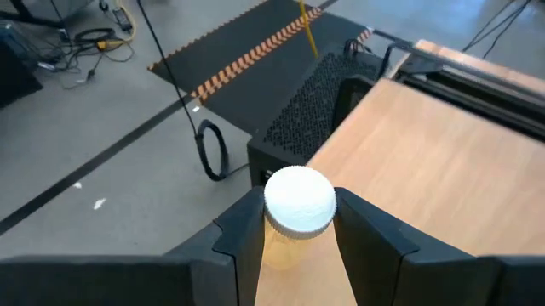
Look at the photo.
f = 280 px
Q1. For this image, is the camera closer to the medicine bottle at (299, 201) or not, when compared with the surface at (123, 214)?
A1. yes

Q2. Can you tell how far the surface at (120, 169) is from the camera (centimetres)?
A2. 138 cm

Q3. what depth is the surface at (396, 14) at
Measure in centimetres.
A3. 238 cm

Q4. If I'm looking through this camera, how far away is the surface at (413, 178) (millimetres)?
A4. 197 mm

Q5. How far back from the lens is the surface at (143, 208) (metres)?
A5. 1.25 m

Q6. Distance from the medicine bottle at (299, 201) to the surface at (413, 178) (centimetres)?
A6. 13 cm

